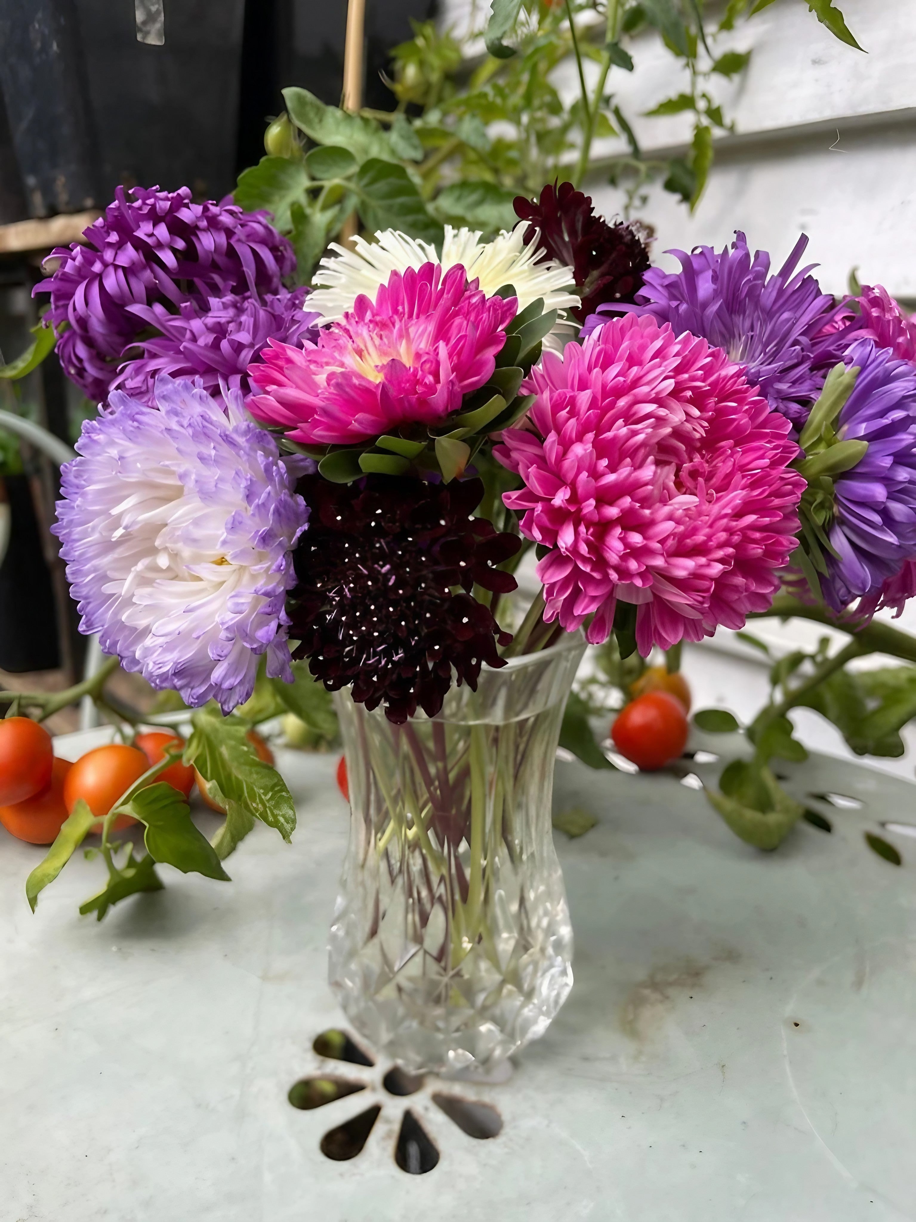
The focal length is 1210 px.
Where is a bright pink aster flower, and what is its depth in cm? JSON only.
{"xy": [652, 484], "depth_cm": 32.6}
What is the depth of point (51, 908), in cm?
53.2
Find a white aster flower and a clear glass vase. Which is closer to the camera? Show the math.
White aster flower: pixel (454, 251), depth: about 38.2 cm
Clear glass vase: pixel (454, 869), depth: about 42.6 cm
Depths: 38.2 < 42.6
Closer to the camera: white aster flower
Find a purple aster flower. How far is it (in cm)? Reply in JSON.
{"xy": [183, 541], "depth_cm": 34.2}
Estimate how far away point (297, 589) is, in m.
0.350
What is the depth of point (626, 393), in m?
0.325
